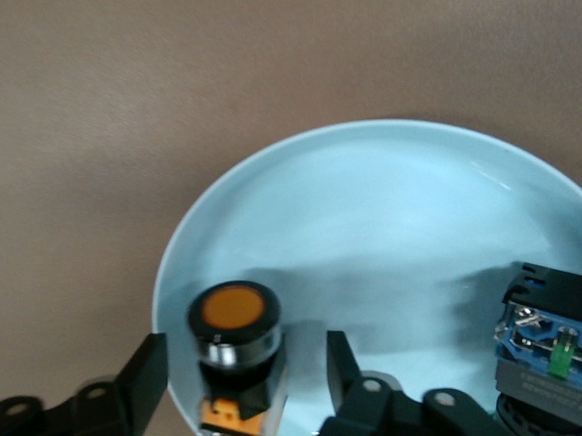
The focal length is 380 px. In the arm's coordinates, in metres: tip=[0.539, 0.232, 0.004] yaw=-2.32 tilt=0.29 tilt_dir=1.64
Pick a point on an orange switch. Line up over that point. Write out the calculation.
Orange switch: pixel (234, 343)
Spot straight below the gripper: (248, 348)
Offset right in the image ≈ 0.003 m
Offset up in the image ≈ 0.023 m
Image right, in the arm's axes = (cos(yaw), sin(yaw)) = (cos(-2.32), sin(-2.32)) = (-0.681, -0.732)
Image up, in the arm's axes = (-sin(yaw), cos(yaw)) = (0.732, -0.681)
Move = offset right × image right + offset up × image up = 0.003 × (-0.681, -0.732) + 0.023 × (0.732, -0.681) = (0.015, -0.018) m
Target = tip + move = (0.539, 0.232) + (0.015, -0.018) = (0.554, 0.214) m
Length of the move = √(0.015² + (-0.018)²) = 0.023 m
Lined up before the move (within 0.02 m)? 0.023 ≥ 0.02, so no
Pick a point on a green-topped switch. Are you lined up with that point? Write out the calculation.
Green-topped switch: pixel (542, 343)
Spot straight below the gripper: (248, 348)
Offset right in the image ≈ 0.104 m
Offset up in the image ≈ 0.027 m
Image right, in the arm's axes = (cos(yaw), sin(yaw)) = (cos(-2.32), sin(-2.32)) = (-0.681, -0.732)
Image up, in the arm's axes = (-sin(yaw), cos(yaw)) = (0.732, -0.681)
Move = offset right × image right + offset up × image up = 0.104 × (-0.681, -0.732) + 0.027 × (0.732, -0.681) = (-0.051, -0.095) m
Target = tip + move = (0.539, 0.232) + (-0.051, -0.095) = (0.488, 0.137) m
Length of the move = √((-0.051)² + (-0.095)²) = 0.108 m
Lined up (within 0.02 m)? 0.108 ≥ 0.02, so no
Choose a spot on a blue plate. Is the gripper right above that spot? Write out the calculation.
Blue plate: pixel (397, 192)
Spot straight below the gripper: (248, 348)
Offset right in the image ≈ 0.059 m
Offset up in the image ≈ 0.069 m
Image right, in the arm's axes = (cos(yaw), sin(yaw)) = (cos(-2.32), sin(-2.32)) = (-0.681, -0.732)
Image up, in the arm's axes = (-sin(yaw), cos(yaw)) = (0.732, -0.681)
Move = offset right × image right + offset up × image up = 0.059 × (-0.681, -0.732) + 0.069 × (0.732, -0.681) = (0.010, -0.090) m
Target = tip + move = (0.539, 0.232) + (0.010, -0.090) = (0.549, 0.142) m
Length of the move = √(0.010² + (-0.090)²) = 0.091 m
Lined up (within 0.02 m)? 0.091 ≥ 0.02, so no
